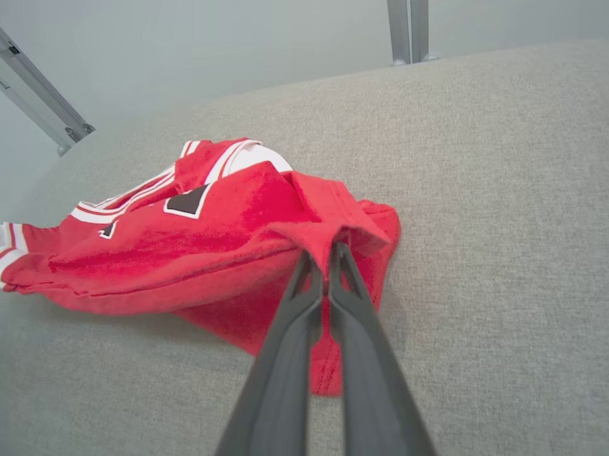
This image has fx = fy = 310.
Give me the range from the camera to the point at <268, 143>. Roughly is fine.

Approximately 353 mm.

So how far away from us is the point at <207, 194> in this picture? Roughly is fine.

That's 216 mm.

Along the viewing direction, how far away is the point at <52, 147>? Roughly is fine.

Roughly 896 mm.

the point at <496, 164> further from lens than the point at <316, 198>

Yes.

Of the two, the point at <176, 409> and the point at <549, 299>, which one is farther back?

The point at <176, 409> is more distant.

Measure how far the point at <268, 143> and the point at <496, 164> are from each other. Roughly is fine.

I'd say 227 mm.

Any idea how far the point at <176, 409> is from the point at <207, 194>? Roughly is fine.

Close to 154 mm.

